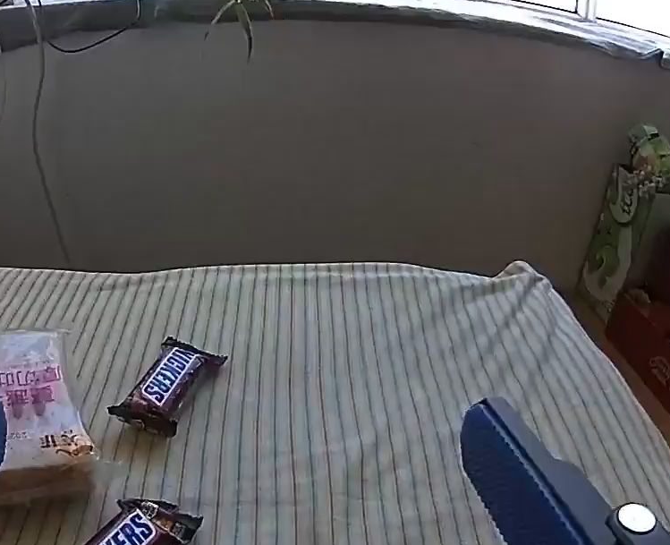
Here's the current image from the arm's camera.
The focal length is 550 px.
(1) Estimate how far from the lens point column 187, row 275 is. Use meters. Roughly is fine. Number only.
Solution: 0.41
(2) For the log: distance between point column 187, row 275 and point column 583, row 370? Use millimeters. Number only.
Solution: 295
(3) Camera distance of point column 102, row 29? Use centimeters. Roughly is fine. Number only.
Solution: 60
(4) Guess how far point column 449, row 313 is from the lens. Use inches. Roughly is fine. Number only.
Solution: 16
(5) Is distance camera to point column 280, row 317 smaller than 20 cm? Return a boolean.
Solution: false
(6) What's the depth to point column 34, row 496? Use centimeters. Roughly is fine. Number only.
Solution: 21
